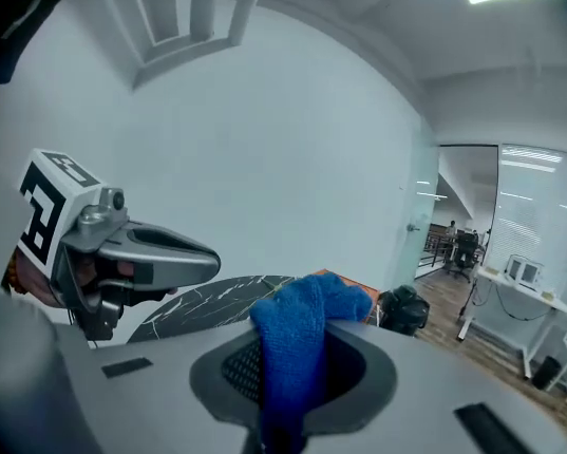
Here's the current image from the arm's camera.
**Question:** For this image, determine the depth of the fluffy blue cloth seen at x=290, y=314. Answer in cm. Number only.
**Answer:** 7.5

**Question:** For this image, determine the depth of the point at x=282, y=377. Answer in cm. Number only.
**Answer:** 6.4

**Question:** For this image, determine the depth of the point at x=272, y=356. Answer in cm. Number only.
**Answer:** 6.7

